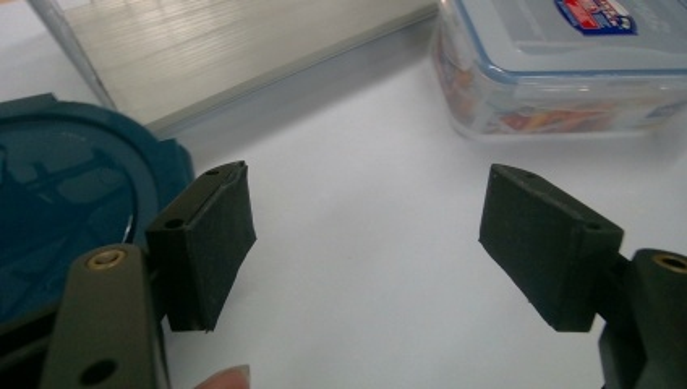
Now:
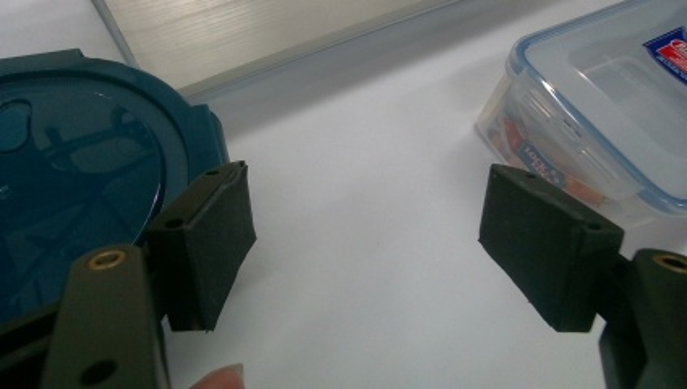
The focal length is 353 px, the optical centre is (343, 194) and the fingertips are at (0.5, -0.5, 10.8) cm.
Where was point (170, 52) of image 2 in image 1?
[144, 87]
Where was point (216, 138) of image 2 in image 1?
[185, 169]
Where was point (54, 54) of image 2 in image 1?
[27, 99]
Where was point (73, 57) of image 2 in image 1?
[46, 101]
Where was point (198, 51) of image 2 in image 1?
[171, 83]
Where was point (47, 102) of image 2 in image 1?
[23, 144]
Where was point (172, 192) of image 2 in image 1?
[144, 221]
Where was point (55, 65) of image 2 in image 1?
[28, 110]
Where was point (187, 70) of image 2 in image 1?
[160, 103]
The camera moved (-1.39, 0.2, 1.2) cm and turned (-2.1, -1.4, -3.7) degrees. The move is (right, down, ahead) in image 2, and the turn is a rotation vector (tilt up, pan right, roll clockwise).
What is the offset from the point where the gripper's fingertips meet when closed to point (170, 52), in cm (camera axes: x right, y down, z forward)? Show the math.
Match in image 1: (144, 87)
Lens distortion: small, but there's too little parallax to triangulate reliably
Depth ≈ 24.4 cm
Right of the camera ≈ -12.1 cm
Down from the camera ≈ -9.9 cm
Offset = (right, down, depth) - fingertips = (-12.1, -9.9, 24.4) - (0.5, -0.5, 10.8) = (-12.6, -9.4, 13.6) cm
Would closing now pinch that exact spot? no
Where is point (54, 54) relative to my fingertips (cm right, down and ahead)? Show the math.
Match in image 1: (27, 99)
Lens distortion: small
Without the rotation = (27, 99) rotated by (2.1, 1.4, 3.7) degrees = (46, 67)
Shift in y = 67 - 54 = 13 px
Pixels from centre = 67 - 194 = -127 px
Depth = (focal length * move down - pixels from centre * move ahead) / shift = (353 * 0.2 - (-127) * 1.2) / 13 = (70.6 - (-152.4)) / 13 = 223 / 13 = 17.2 cm
Right of the camera ≈ -14.3 cm
Down from the camera ≈ -6.9 cm
Offset = (right, down, depth) - fingertips = (-14.3, -6.9, 17.2) - (0.5, -0.5, 10.8) = (-14.8, -6.4, 6.4) cm
Would closing now pinch that exact spot? no
